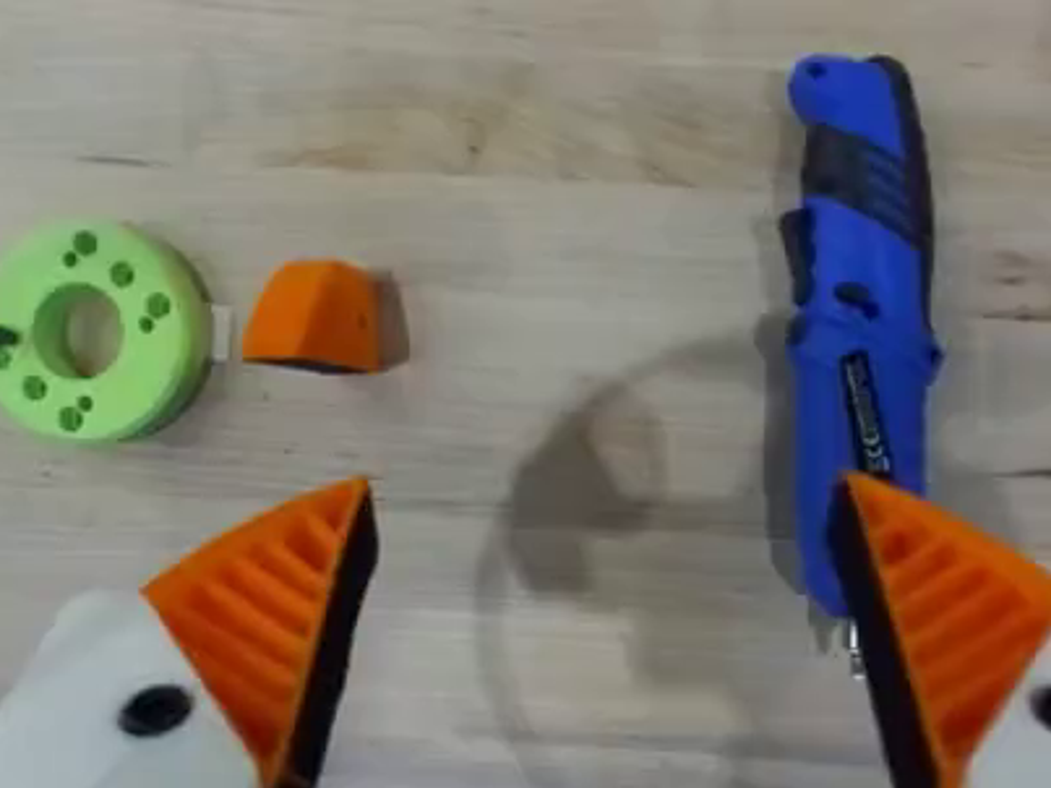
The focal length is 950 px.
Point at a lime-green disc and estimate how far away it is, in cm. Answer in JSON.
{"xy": [82, 259], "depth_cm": 37.5}
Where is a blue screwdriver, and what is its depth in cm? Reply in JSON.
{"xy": [856, 233], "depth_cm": 33.9}
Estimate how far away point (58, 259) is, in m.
0.38
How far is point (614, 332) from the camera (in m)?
0.38
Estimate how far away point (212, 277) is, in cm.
39.2
